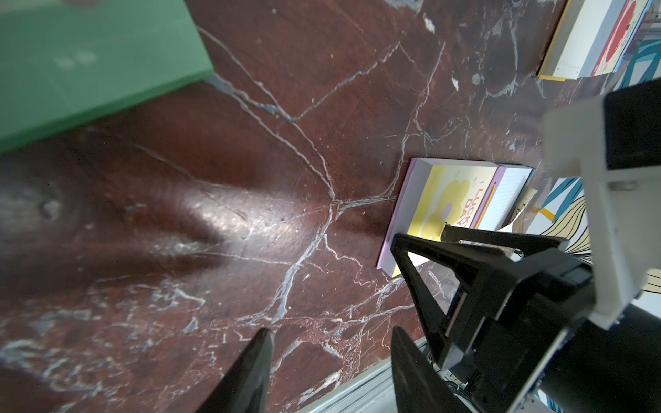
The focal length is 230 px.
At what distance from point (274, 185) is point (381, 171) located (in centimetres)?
7.3

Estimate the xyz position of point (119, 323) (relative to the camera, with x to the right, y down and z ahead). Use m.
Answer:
(-0.083, 0.044, 0.092)

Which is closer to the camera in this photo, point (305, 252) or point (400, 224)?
point (305, 252)

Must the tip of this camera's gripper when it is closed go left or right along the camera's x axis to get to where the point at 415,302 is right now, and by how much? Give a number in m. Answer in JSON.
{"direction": "right", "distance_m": 0.056}

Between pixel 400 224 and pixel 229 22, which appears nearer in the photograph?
pixel 229 22

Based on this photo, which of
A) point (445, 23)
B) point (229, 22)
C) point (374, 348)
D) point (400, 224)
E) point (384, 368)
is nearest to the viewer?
point (229, 22)

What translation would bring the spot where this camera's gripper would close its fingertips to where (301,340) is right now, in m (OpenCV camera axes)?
(-0.021, 0.045, 0.079)

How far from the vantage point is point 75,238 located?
0.240ft

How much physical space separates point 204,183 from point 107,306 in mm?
56

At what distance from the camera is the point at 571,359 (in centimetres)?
9.9

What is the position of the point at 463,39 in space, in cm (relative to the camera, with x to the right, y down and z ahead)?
(8.5, -9.8, 14.6)

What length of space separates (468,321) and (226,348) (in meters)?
0.130

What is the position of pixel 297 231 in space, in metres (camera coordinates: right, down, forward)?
(-0.017, 0.014, 0.128)

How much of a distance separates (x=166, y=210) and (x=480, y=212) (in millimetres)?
285

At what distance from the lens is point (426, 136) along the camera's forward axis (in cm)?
16.4

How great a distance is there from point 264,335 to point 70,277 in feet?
0.219

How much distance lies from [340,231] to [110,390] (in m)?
0.129

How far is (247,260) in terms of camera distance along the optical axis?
11.5 cm

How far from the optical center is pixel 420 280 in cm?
15.8

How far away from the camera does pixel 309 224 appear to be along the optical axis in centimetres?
13.1

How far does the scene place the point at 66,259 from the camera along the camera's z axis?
74 mm

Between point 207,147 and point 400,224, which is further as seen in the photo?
point 400,224

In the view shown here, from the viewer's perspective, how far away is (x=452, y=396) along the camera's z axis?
0.061m

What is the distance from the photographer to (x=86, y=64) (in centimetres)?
5.0

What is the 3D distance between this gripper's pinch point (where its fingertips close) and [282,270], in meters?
0.049

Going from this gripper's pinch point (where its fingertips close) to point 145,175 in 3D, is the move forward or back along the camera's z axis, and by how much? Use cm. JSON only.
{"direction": "back", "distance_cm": 1.8}

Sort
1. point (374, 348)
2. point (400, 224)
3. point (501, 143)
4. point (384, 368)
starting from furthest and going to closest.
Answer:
1. point (384, 368)
2. point (374, 348)
3. point (501, 143)
4. point (400, 224)
